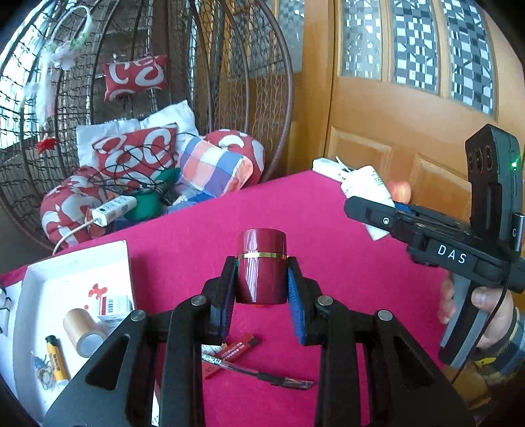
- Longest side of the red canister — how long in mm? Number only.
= 40
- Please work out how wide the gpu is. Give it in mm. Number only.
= Can't see any gpu
